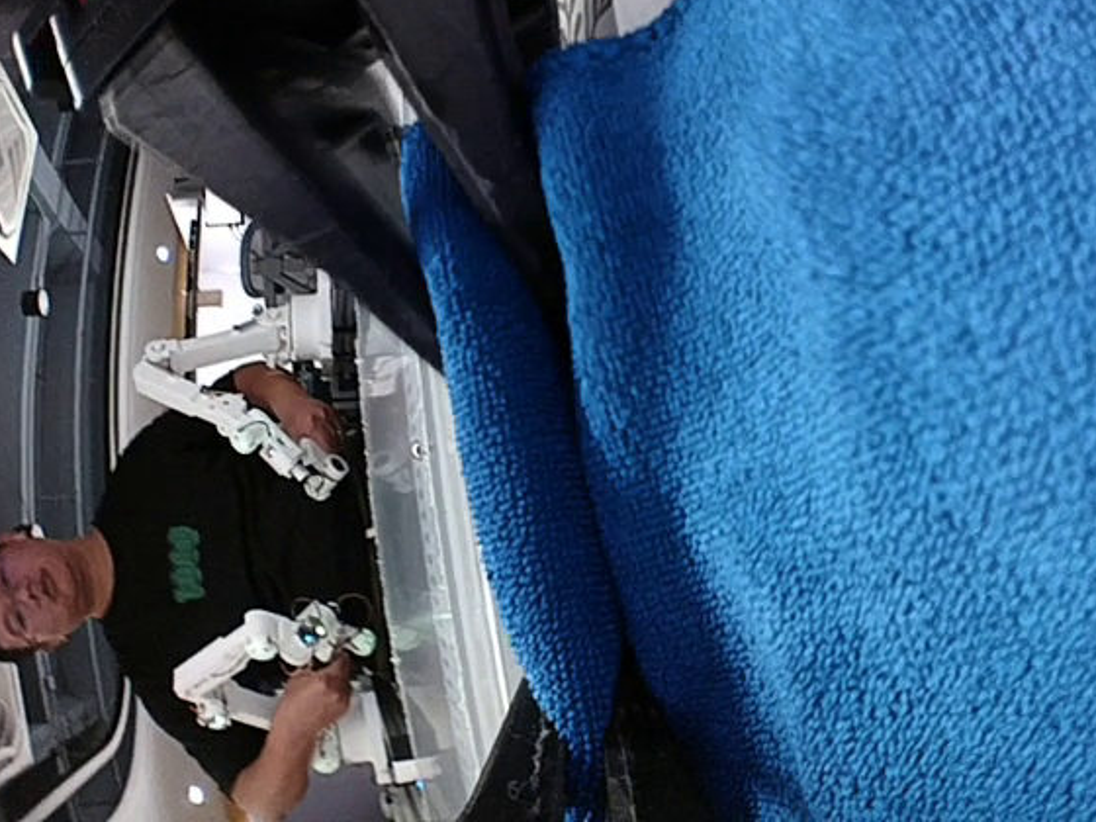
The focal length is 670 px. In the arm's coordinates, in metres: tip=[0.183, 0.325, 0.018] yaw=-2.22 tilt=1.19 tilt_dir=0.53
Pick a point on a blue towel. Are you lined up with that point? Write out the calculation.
Blue towel: pixel (858, 460)
Going straight down, the gripper lands at: (634, 675)
Error right in the picture ≈ 0.042 m
Error up in the picture ≈ 0.044 m
Picture right, in the arm's axes = (cos(yaw), sin(yaw)) = (cos(-2.22), sin(-2.22)) = (-0.605, -0.797)
Picture up, in the arm's axes = (-sin(yaw), cos(yaw)) = (0.797, -0.605)
Move = error right × picture right + error up × picture up = 0.042 × (-0.605, -0.797) + 0.044 × (0.797, -0.605) = (0.010, -0.060) m
Goal = tip + move = (0.183, 0.325) + (0.010, -0.060) = (0.193, 0.265) m
Length of the move = √(0.010² + (-0.060)²) = 0.061 m
Lined up (within 0.02 m)? 0.061 ≥ 0.02, so no
